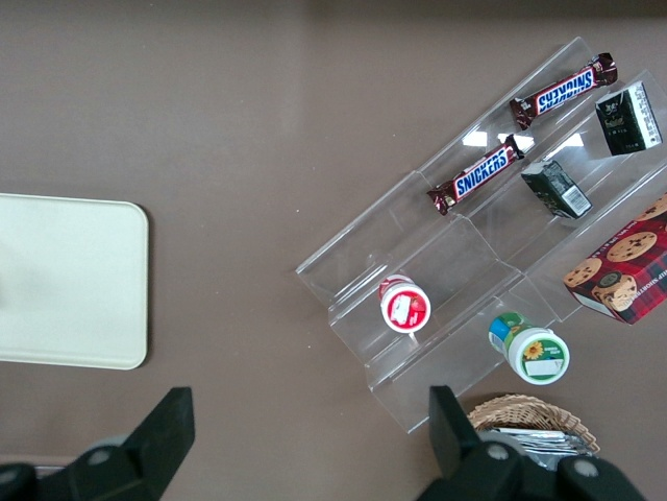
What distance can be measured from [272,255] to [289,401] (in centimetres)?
23.0

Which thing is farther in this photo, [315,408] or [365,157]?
[315,408]

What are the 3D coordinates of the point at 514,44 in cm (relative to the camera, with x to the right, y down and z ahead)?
(23.8, -27.7, 56.9)

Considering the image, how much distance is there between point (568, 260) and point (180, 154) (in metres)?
0.56

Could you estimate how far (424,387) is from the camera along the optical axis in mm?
526

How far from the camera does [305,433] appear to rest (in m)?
0.65

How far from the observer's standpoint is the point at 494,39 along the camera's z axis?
0.57 metres

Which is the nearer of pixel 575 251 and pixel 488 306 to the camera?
pixel 488 306

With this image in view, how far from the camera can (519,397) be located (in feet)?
1.98

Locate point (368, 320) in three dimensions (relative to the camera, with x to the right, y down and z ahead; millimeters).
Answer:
(41, 106, 596)

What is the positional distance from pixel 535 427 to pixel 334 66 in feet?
1.89

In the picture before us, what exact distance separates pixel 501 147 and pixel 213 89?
399mm

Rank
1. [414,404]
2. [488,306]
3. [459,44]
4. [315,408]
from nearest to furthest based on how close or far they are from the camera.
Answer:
[488,306]
[414,404]
[459,44]
[315,408]

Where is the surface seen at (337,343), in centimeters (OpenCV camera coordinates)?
(-0.4, 14.6, 62.7)

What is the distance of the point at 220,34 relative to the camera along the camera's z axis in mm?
577

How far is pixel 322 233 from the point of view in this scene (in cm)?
60.8

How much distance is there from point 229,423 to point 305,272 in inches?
10.66

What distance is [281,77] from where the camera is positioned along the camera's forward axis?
581 millimetres

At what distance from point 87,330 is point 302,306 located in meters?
0.33

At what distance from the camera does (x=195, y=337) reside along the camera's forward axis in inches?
24.96

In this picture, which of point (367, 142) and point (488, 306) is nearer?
point (488, 306)

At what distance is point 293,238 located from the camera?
609mm

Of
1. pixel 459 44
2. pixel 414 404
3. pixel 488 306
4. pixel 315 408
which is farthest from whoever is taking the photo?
pixel 315 408
